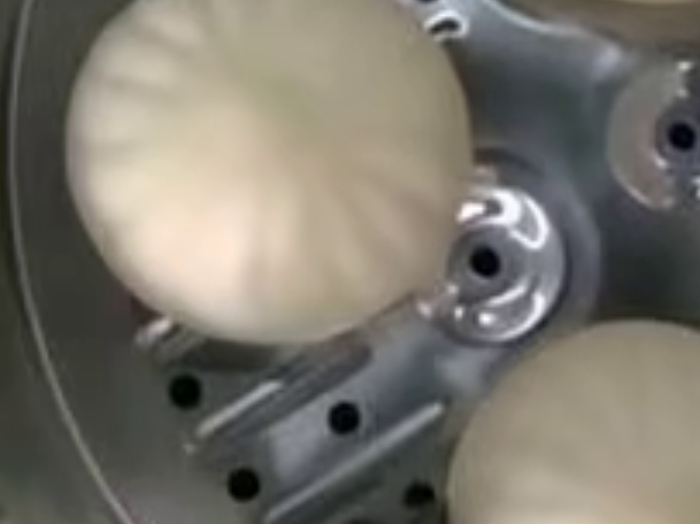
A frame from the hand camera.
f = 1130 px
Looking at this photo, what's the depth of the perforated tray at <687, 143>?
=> 23.9 cm.
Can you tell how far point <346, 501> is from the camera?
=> 24.4 cm.
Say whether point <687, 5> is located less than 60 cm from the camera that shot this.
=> Yes.
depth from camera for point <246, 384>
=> 24.8 cm.
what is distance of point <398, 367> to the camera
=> 24.4 cm.
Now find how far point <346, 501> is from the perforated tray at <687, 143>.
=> 10.6 cm.
